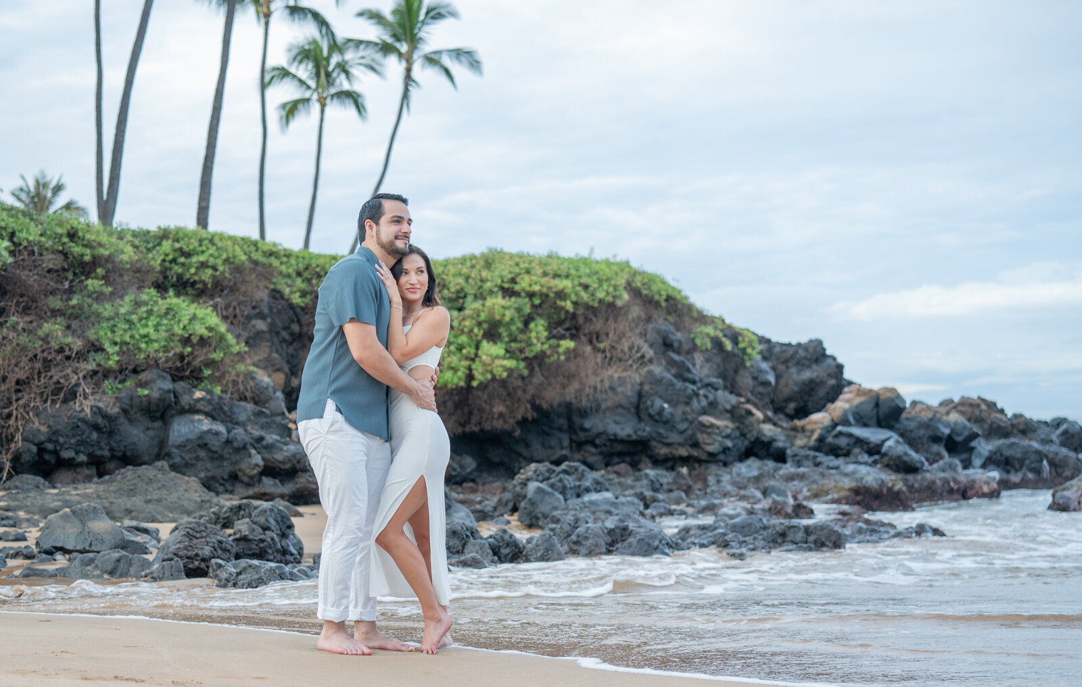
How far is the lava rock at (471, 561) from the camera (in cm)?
673.4
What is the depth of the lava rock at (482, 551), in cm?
700.0
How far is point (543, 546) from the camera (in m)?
7.180
